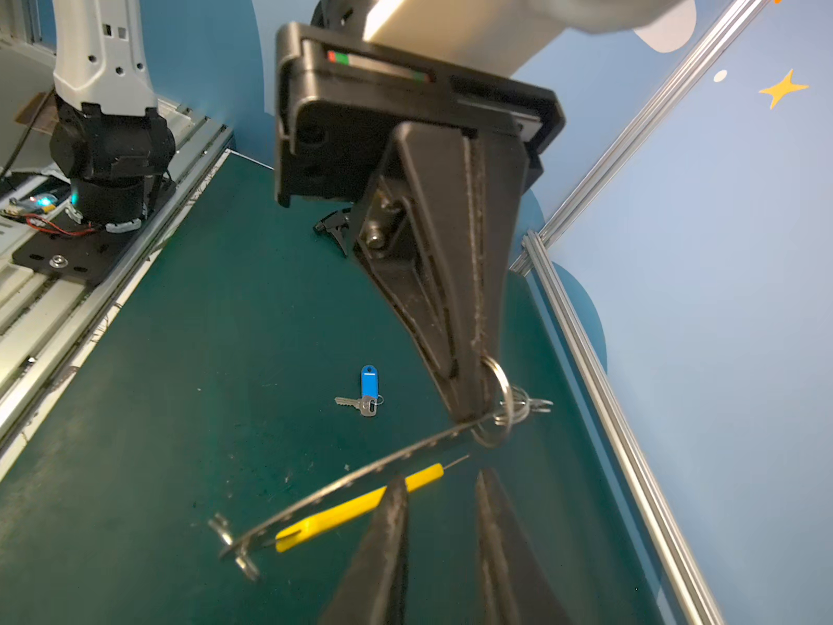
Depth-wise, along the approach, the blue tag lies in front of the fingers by 315 mm.
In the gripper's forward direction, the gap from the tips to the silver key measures 277 mm.
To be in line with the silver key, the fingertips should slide 86 mm left.
